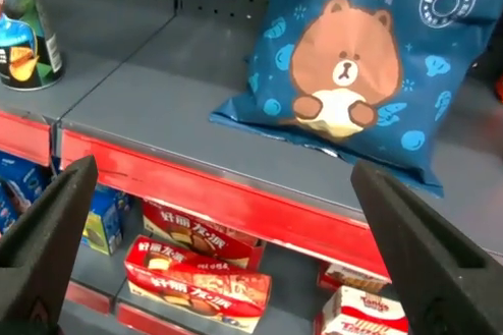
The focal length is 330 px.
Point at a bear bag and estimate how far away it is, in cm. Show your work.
Position in the image: (357, 76)
Endpoints: (263, 25), (456, 90)
Size in pixels = sqrt((456 - 263)^2 + (90 - 25)^2) = 204 px
Physical size ≈ 15.5 cm
Depth = focal length * physical size / size in pixels = 330 * 15.5 / 204 = 25.1 cm
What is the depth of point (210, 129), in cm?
31.4
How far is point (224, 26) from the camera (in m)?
0.475
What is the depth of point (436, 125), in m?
0.251
